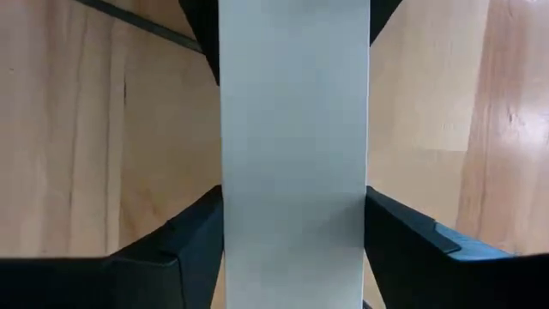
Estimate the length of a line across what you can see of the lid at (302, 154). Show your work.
True span: about 4.5 cm
Opposite edges: (221, 154), (366, 154)
Apparent span = 366 - 221 = 145 px
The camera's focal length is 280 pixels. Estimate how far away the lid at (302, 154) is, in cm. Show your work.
Depth = focal length * true span / apparent span = 280 * 4.5 / 145 = 8.7 cm
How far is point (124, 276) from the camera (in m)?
0.040
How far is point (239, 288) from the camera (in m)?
0.088
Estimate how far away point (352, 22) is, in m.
0.085
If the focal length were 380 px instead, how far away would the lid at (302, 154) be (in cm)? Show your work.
Depth = focal length * true span / apparent span = 380 * 4.5 / 145 = 11.8 cm
